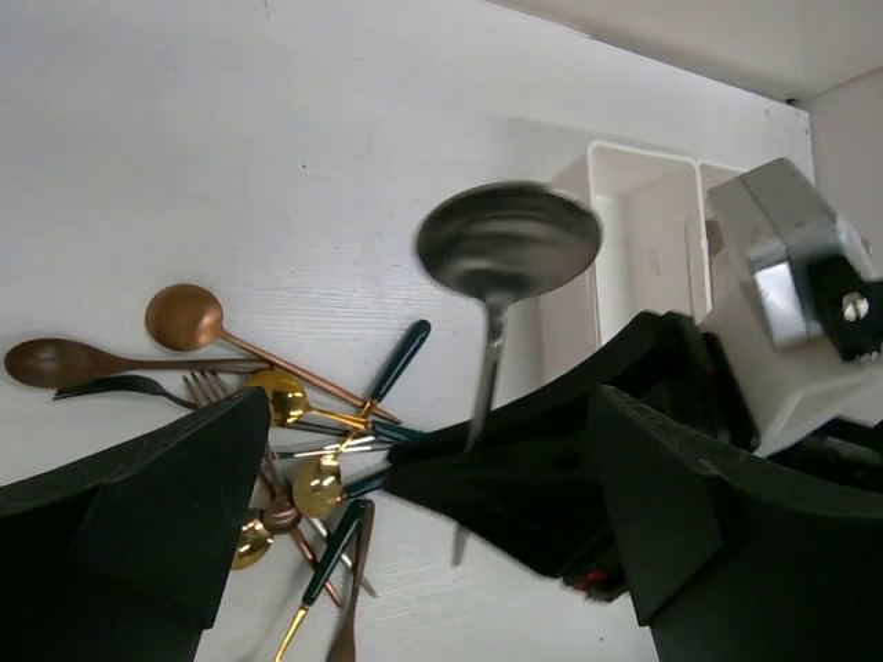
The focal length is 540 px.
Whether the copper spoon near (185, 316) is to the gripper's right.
no
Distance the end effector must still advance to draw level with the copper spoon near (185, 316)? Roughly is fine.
Around 7 in to go.
